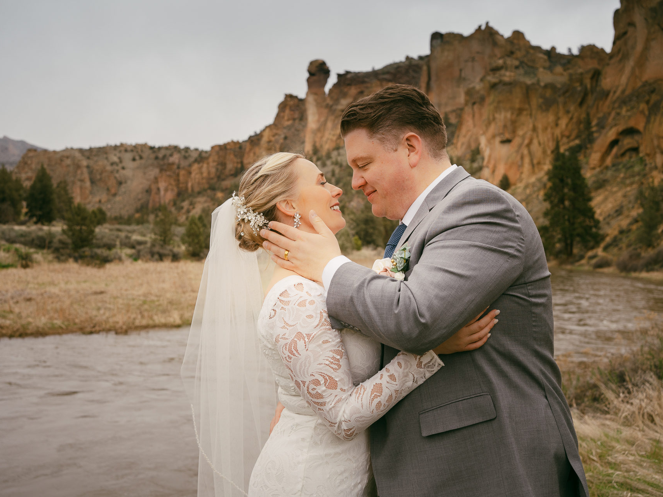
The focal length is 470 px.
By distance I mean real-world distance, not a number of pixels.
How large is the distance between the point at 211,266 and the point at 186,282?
17.5 meters

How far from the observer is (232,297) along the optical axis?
2.80 metres

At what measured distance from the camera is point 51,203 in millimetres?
46933

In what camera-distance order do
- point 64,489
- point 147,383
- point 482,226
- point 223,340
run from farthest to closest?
point 147,383 → point 64,489 → point 223,340 → point 482,226

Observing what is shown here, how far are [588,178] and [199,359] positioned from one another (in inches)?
1805

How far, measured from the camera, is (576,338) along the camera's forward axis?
10937mm

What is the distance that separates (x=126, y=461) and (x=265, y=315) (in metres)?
4.42

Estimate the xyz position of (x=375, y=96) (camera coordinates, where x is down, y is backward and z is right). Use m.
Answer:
(-0.67, -2.09, 0.19)

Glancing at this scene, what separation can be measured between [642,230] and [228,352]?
3119 cm

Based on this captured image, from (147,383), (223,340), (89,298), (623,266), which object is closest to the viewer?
(223,340)

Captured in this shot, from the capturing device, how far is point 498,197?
1.68 m

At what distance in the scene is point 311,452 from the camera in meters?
2.08

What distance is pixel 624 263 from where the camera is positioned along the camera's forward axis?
90.4 ft

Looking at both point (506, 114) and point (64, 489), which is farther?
point (506, 114)

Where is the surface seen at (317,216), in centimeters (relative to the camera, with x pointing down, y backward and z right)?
(-15, -221, -7)

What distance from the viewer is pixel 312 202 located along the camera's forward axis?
2.34 meters

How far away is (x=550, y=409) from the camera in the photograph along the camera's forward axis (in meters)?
1.77

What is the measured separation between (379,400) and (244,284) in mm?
1367

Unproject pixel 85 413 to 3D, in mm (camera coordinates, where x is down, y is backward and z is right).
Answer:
(2330, -6648, -3473)

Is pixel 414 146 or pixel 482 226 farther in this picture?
pixel 414 146

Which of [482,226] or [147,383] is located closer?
[482,226]

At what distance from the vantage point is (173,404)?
287 inches

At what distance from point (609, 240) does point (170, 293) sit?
3033 cm
